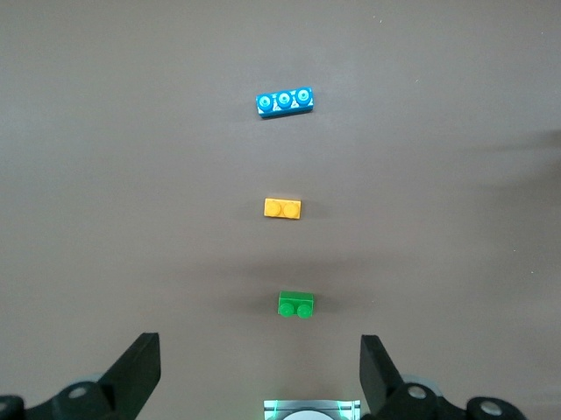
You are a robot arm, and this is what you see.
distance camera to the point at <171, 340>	679 millimeters
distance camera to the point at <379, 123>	603 millimeters
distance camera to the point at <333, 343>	667 millimeters
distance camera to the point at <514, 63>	580 millimeters
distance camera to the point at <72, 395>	102 millimeters
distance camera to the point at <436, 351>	662 millimeters
